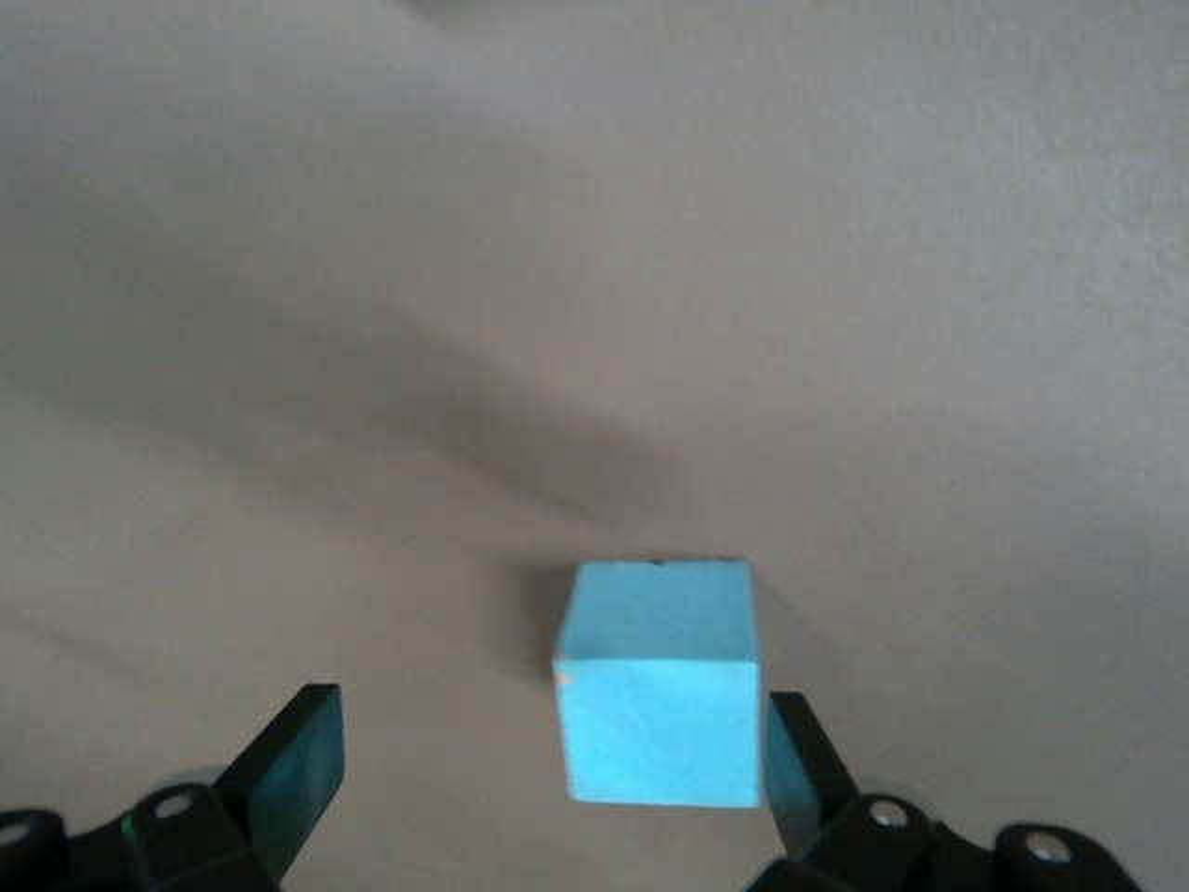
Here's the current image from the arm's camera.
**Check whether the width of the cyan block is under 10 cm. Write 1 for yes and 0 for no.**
1

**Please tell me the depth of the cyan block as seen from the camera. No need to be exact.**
About 21 cm

